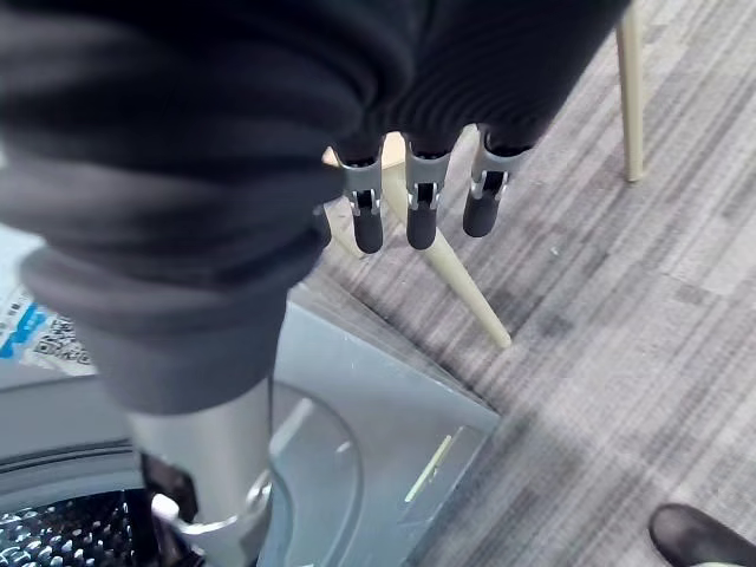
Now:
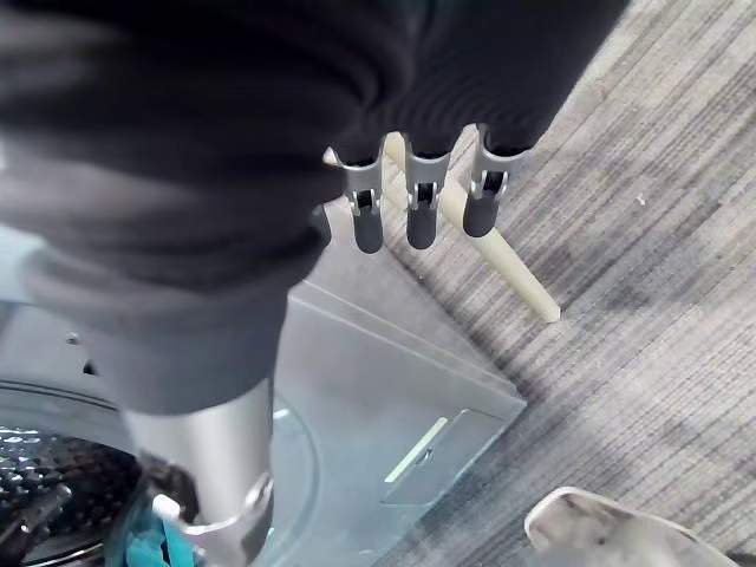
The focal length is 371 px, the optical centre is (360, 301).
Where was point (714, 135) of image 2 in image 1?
[597, 204]
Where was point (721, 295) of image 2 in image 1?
[620, 318]
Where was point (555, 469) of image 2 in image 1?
[527, 466]
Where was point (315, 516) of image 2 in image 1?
[354, 542]
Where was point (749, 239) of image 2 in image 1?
[632, 277]
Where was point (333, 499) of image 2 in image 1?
[369, 522]
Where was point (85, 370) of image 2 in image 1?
hidden
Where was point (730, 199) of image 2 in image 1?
[614, 250]
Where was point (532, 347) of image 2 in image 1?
[492, 370]
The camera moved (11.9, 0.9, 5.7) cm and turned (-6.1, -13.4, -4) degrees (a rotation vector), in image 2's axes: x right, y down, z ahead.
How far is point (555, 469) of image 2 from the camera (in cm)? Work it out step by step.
Same point in image 1: (527, 466)
Lens distortion: small
Without the rotation = (527, 466) rotated by (6.1, 13.4, 4) degrees = (622, 455)
Shift in x = 622 - 555 = 67 px
Pixels from centre = 622 - 360 = 262 px
Depth = (focal length * move right - pixels from centre * move ahead) / shift = (371 * 11.9 - 262 * 5.7) / 67 = (4414.9 - 1493.4) / 67 = 2921.5 / 67 = 43.6 cm
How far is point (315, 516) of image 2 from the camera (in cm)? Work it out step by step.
Same point in image 1: (354, 542)
Lens distortion: small
Without the rotation = (354, 542) rotated by (6.1, 13.4, 4) degrees = (425, 495)
Shift in x = 425 - 315 = 110 px
Pixels from centre = 425 - 360 = 65 px
Depth = (focal length * move right - pixels from centre * move ahead) / shift = (371 * 11.9 - 65 * 5.7) / 110 = (4414.9 - 370.5) / 110 = 4044.4 / 110 = 36.8 cm
